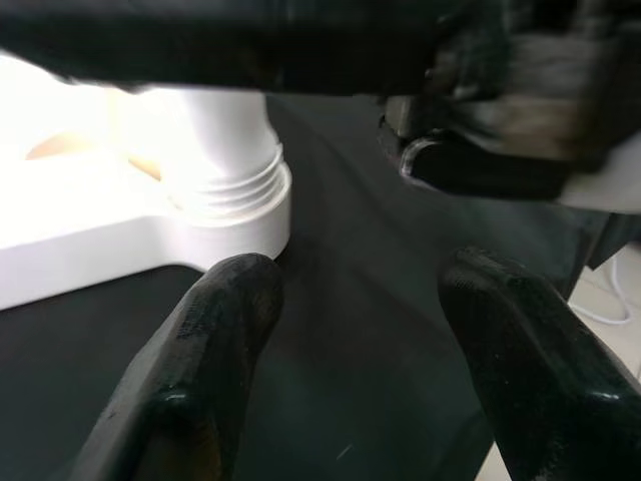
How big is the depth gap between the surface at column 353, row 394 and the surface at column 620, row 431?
3.9 in

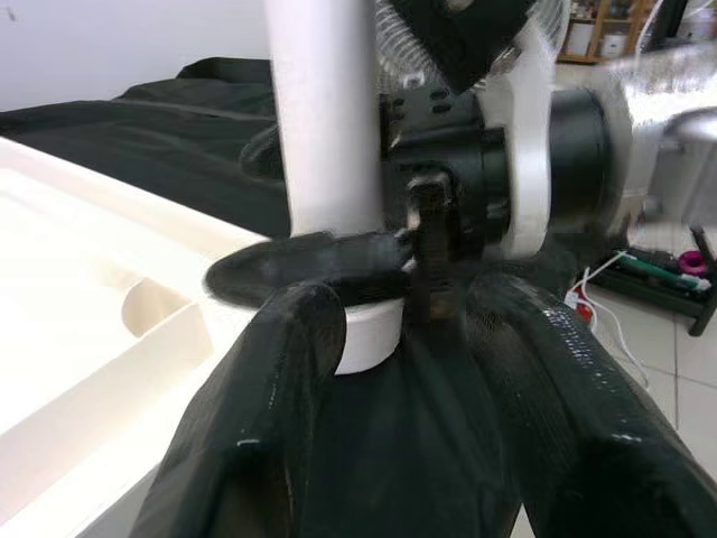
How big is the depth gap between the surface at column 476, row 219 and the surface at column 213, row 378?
3.0 in

